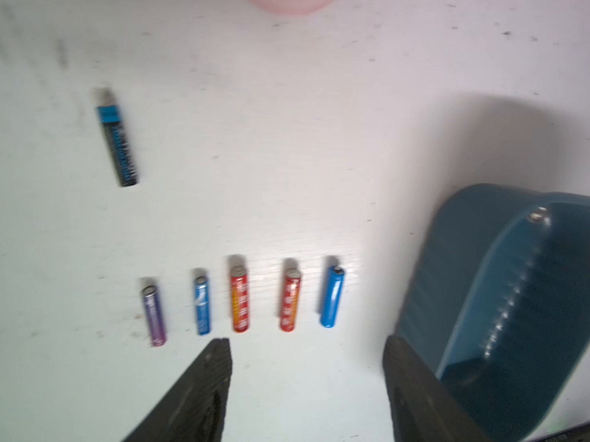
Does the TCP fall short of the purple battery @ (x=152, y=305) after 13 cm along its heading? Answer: no
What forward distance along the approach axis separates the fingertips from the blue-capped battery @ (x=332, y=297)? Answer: about 9.7 cm
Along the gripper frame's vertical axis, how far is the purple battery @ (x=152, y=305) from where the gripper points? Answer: down 5.6 cm
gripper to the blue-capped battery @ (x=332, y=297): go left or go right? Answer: right
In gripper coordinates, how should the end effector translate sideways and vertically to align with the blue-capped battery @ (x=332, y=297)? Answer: right 1.6 cm, then down 7.6 cm
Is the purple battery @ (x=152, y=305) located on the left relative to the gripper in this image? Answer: yes
